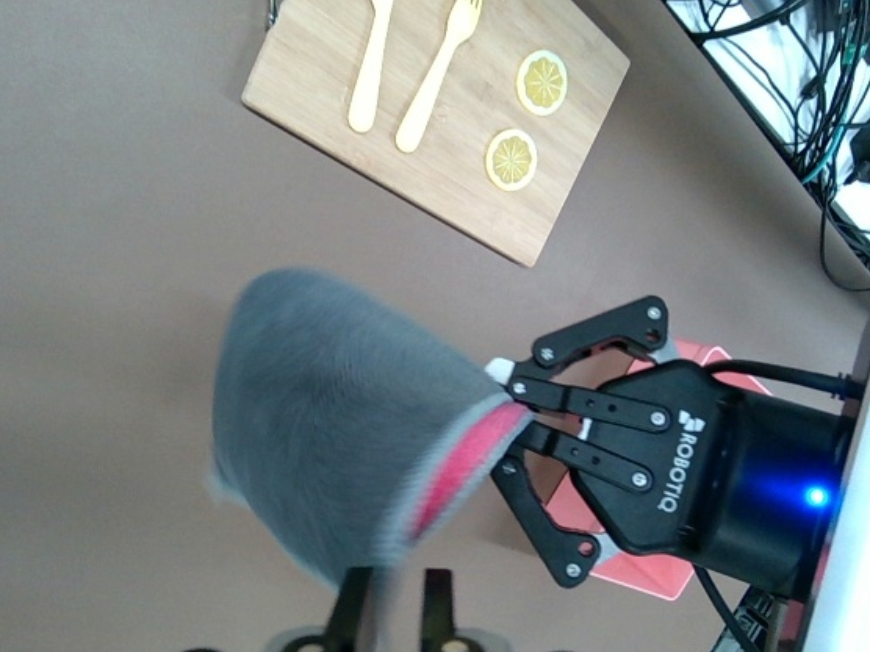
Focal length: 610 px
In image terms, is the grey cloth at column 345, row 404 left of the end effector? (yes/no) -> Yes
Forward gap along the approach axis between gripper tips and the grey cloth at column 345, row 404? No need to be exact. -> About 2 centimeters
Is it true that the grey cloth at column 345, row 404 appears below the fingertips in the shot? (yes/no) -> No
